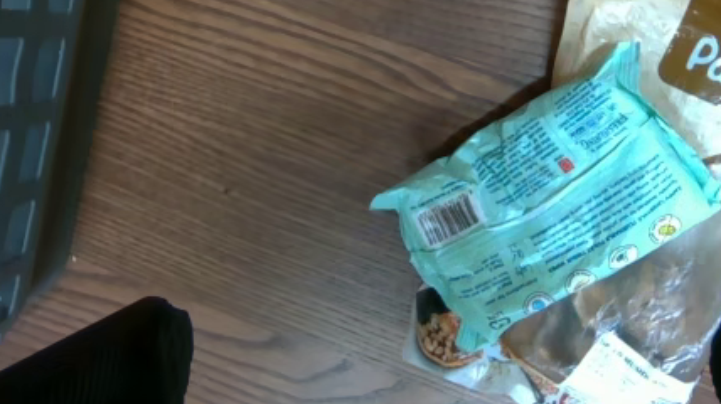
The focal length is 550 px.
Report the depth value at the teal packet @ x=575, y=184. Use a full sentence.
The teal packet @ x=575, y=184 lies at roughly 21.4 centimeters from the camera.
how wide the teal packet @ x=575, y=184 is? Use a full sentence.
From the image, the width of the teal packet @ x=575, y=184 is estimated at 7.3 centimeters.
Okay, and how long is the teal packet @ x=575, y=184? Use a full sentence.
From one end to the other, the teal packet @ x=575, y=184 is roughly 11.5 centimeters.
